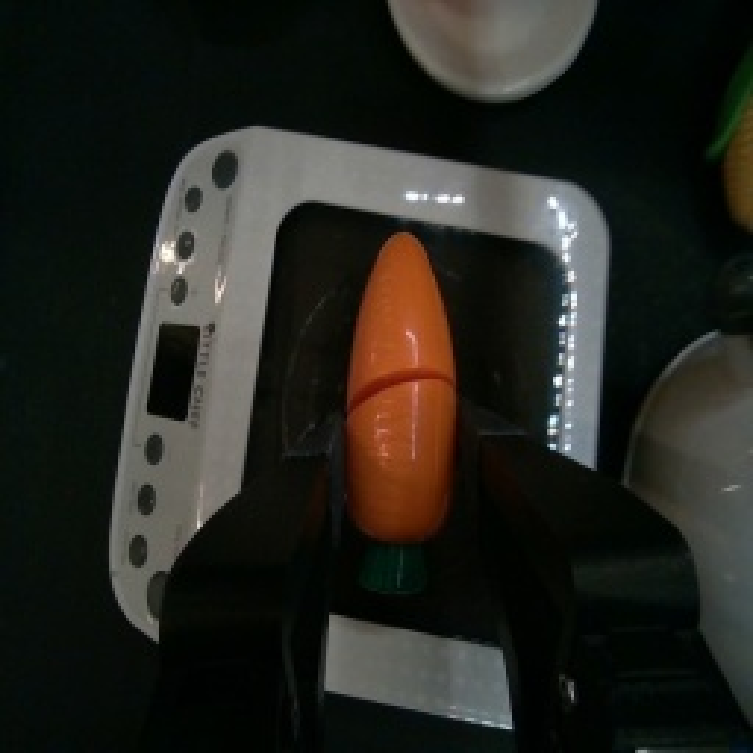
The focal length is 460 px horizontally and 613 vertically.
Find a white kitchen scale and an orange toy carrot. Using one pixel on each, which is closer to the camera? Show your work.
White kitchen scale: at (269, 242), depth ≈ 18.6 cm
Orange toy carrot: at (401, 383), depth ≈ 13.4 cm
Compare the depths: 13.4 < 18.6
Answer: orange toy carrot
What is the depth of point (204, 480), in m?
0.179
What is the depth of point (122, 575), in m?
0.182
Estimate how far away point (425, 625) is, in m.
0.169
